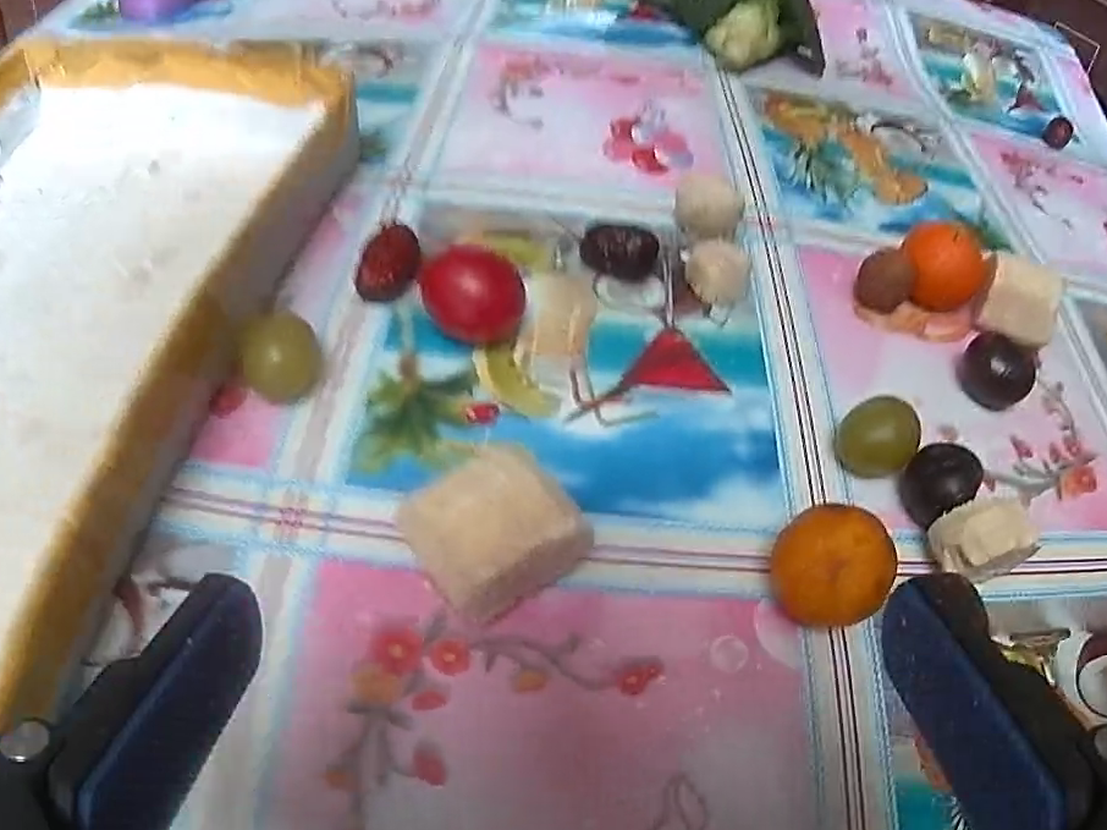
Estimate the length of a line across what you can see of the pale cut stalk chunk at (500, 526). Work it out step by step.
Actual span ≈ 3.6 cm
Opposite edges: (425, 577), (561, 487)
Span in the image = √((561 − 425)² + (577 − 487)²) = 163 px
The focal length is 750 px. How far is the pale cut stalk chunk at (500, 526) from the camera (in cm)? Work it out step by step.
Distance = focal length × actual span / span in the image = 750 × 3.6 / 163 = 16.6 cm
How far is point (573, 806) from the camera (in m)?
0.144
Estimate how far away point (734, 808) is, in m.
0.145
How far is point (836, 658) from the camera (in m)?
0.173
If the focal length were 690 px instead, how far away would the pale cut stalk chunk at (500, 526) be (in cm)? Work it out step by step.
Distance = focal length × actual span / span in the image = 690 × 3.6 / 163 = 15.2 cm
